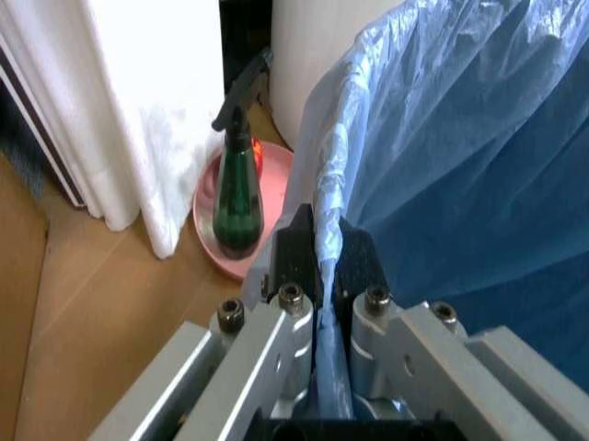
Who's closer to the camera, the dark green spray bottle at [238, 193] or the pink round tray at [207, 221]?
the dark green spray bottle
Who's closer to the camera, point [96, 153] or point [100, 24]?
point [100, 24]
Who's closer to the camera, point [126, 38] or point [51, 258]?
point [126, 38]
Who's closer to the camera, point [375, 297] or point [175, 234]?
point [375, 297]
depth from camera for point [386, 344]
8.5 cm
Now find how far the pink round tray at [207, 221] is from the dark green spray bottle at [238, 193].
10.6 cm
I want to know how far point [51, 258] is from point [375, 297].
51.2 cm
